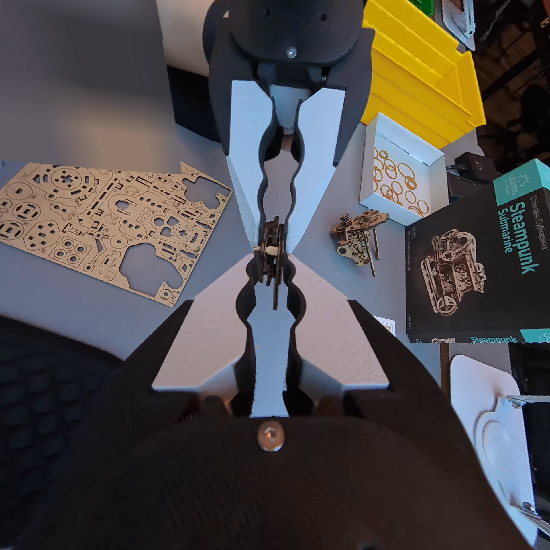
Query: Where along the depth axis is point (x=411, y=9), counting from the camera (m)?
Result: Roughly 0.425 m.
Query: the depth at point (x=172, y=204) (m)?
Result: Roughly 0.266 m.
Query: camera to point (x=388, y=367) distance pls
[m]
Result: Roughly 0.068 m.
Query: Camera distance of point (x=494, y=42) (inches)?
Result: Roughly 122.5 in.
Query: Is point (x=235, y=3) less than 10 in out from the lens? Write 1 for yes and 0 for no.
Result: 1
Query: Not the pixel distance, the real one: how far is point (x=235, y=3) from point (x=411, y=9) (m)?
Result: Roughly 0.532 m.
